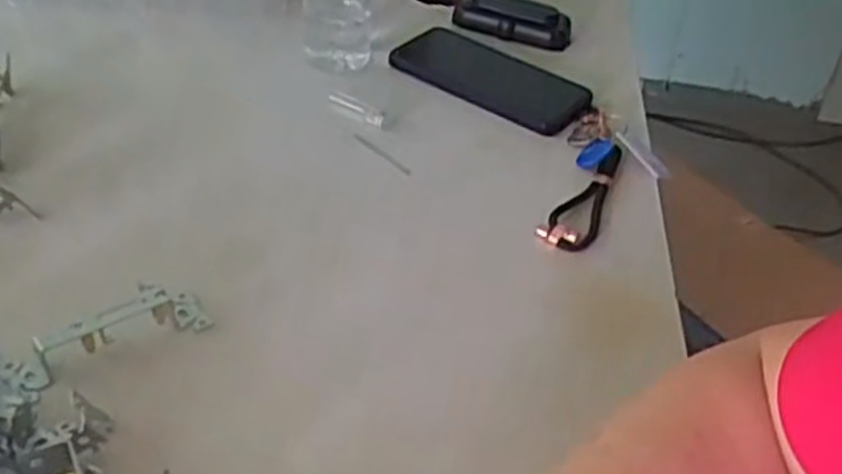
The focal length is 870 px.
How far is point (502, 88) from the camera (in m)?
0.727
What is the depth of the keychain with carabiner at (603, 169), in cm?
63.0
